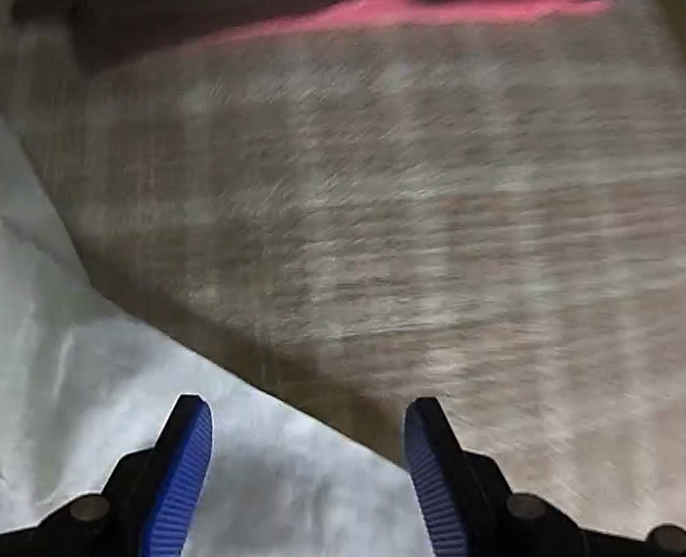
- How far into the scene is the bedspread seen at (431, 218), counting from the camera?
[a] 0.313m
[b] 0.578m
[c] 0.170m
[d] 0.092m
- [c]
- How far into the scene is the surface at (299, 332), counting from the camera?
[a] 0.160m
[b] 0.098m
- [a]
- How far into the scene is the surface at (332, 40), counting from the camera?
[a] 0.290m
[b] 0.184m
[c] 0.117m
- [b]
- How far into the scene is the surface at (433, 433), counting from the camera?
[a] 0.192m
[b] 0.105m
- [b]
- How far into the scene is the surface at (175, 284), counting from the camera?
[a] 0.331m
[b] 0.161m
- [b]
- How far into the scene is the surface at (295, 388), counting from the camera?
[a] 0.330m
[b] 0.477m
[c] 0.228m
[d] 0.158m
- [d]
